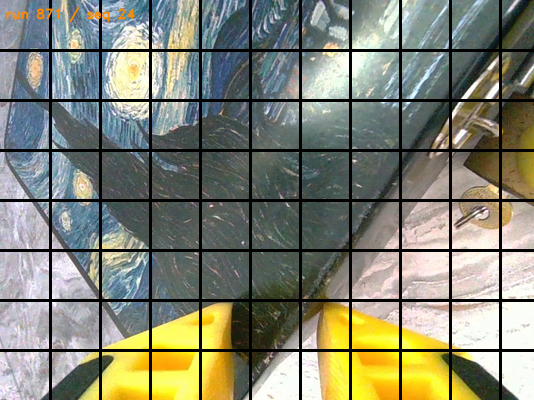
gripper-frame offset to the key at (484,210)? right: 0.084 metres, then up: 0.012 metres, then forward: 0.046 metres
